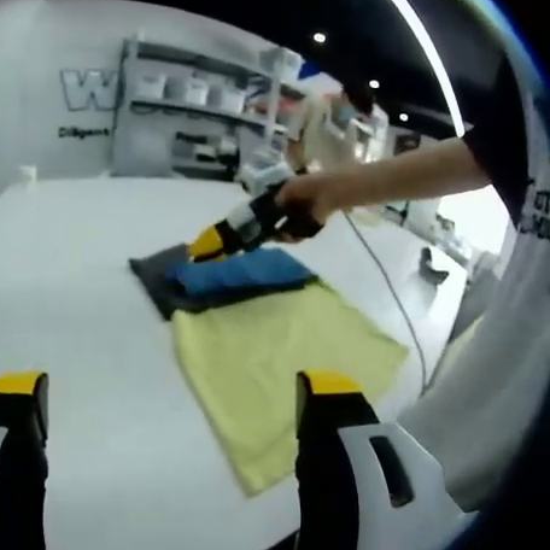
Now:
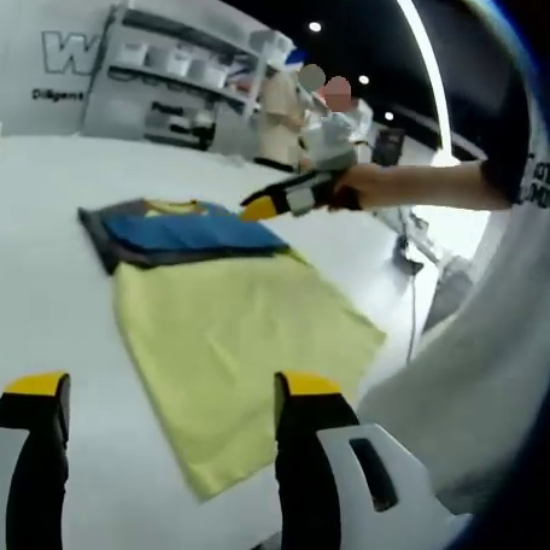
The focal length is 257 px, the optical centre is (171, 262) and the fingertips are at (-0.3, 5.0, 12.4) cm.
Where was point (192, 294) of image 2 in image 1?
[237, 332]
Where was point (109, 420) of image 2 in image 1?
[169, 442]
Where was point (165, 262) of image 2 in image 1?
[213, 305]
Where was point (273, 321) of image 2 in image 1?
[305, 347]
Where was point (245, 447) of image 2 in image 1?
[282, 451]
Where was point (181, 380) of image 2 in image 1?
[230, 405]
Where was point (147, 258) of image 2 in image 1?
[197, 303]
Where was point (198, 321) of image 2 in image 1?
[243, 354]
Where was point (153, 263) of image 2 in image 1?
[203, 307]
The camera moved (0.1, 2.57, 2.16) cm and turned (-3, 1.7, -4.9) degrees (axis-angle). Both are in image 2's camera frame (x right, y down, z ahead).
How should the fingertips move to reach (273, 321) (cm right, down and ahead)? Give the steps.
Match in image 1: (305, 347)
Lens distortion: too large to triangulate
Estimated depth ≈ 31.2 cm
Right of the camera ≈ 13.4 cm
Down from the camera ≈ 7.7 cm
Offset = (right, down, depth) - fingertips = (13.4, 7.7, 31.2) - (-0.3, 5.0, 12.4) = (13.7, 2.7, 18.8) cm
Between the fingers? no
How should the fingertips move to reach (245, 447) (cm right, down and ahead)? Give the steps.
Match in image 1: (282, 451)
Lens distortion: too large to triangulate
Estimated depth ≈ 16.6 cm
Right of the camera ≈ 6.2 cm
Down from the camera ≈ 15.3 cm
Offset = (right, down, depth) - fingertips = (6.2, 15.3, 16.6) - (-0.3, 5.0, 12.4) = (6.5, 10.3, 4.2) cm
Between the fingers? no
